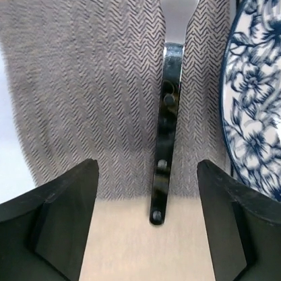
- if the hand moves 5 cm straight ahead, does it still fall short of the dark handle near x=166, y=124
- No
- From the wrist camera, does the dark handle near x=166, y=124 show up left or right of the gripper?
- Confirmed: right.
